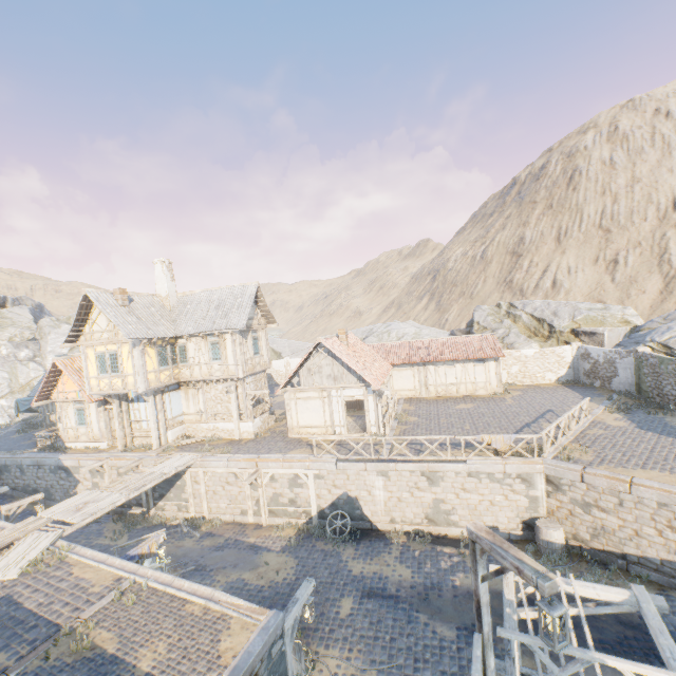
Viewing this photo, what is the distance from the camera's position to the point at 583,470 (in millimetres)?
13070

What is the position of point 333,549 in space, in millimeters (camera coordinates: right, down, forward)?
(-212, 9447, 15078)

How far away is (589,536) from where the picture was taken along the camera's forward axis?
43.1 feet

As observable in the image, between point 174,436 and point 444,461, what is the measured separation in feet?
54.9

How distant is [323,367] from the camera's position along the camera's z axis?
65.7 feet

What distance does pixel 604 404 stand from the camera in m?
21.0

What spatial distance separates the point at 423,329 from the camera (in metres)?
46.4

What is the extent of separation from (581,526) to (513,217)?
73606 mm

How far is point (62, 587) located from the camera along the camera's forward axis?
9.67 metres

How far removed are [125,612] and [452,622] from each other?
31.8ft

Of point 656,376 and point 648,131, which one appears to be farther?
point 648,131

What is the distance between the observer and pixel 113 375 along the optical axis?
19703mm

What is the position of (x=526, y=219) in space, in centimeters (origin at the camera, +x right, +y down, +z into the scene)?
(3779, -2382, 6775)

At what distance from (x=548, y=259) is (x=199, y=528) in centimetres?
6115

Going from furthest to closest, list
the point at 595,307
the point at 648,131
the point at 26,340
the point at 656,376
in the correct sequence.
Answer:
the point at 648,131 > the point at 26,340 > the point at 595,307 > the point at 656,376

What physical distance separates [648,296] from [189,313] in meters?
50.4

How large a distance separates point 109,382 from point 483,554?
21.3 metres

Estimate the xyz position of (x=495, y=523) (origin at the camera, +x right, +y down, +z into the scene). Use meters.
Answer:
(6.92, 8.13, 14.82)

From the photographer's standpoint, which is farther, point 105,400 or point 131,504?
point 105,400

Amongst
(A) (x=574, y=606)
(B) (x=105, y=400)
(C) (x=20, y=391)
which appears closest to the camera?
(A) (x=574, y=606)

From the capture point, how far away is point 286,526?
1706 centimetres

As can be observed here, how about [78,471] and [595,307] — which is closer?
[78,471]

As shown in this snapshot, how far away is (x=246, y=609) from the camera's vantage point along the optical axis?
8242 millimetres
